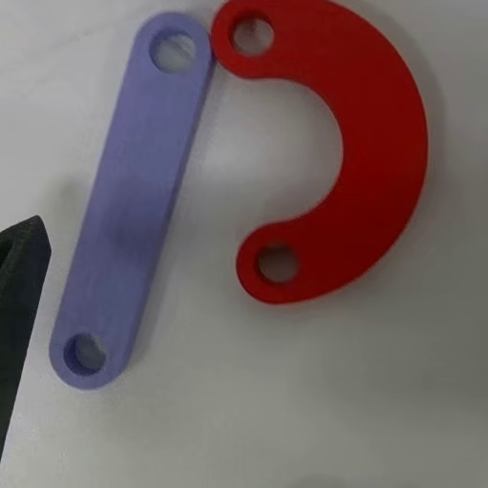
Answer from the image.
Prompt: Planning a pinch grasp: is the purple bar narrower than the 4 cm finger gap?
A. No
B. Yes
Response: B

Prompt: Can you tell how far the purple bar is from the camera?
A. 13.9 cm
B. 7.8 cm
Response: A

Prompt: Check the length of the purple bar.
A. 2.2 cm
B. 4.4 cm
C. 8.8 cm
Response: C

